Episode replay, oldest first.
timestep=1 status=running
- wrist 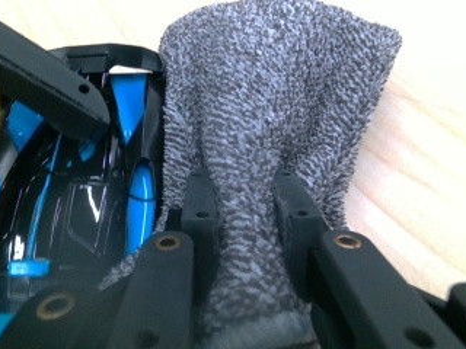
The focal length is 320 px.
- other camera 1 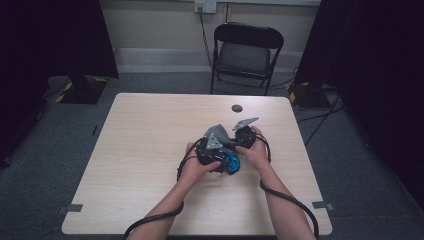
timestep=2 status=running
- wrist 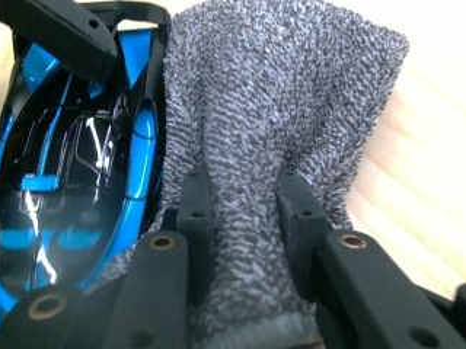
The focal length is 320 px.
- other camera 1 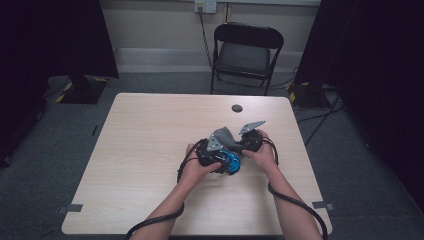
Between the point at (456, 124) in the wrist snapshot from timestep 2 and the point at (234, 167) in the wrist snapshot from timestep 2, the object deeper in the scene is the point at (456, 124) in the wrist snapshot from timestep 2.
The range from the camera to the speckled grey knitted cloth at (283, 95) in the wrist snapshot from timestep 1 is 0.088 m.
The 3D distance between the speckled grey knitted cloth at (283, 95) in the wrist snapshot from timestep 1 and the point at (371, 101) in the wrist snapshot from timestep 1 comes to 0.029 m.
